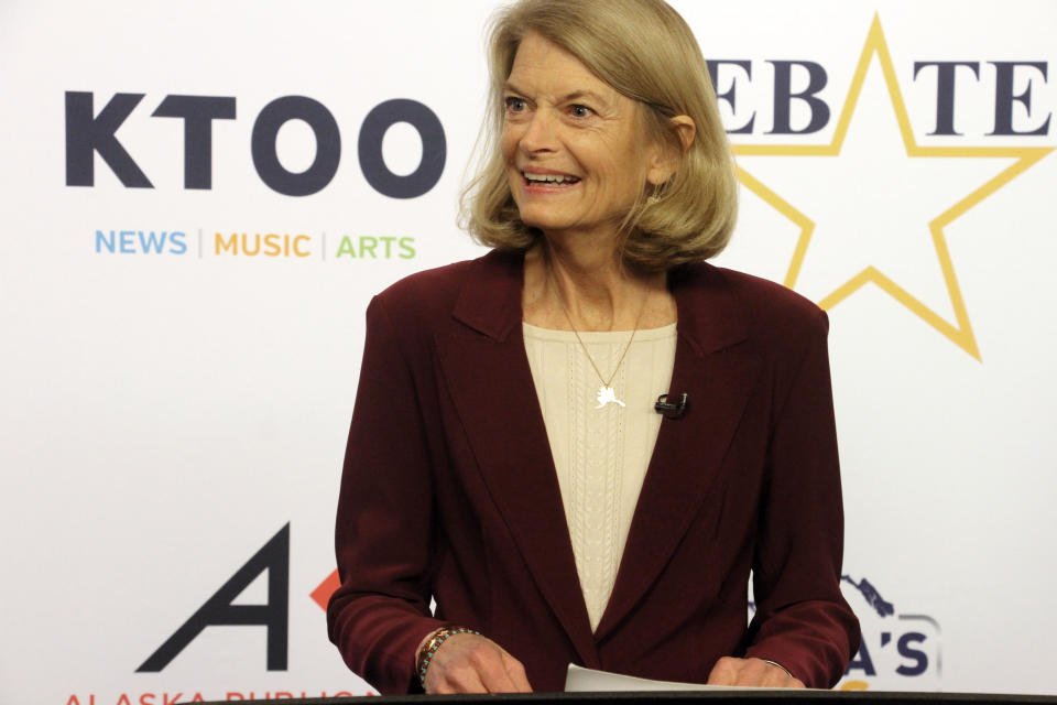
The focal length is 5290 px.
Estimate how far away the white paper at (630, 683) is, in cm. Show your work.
Edge pixels: (564, 687), (790, 688)
Actual span: about 17.8 cm
Span in pixels = sqrt((790 - 564)^2 + (688 - 687)^2) = 226 px
Distance = focal length * actual span / span in pixels = 5290 * 17.8 / 226 = 416.6 cm
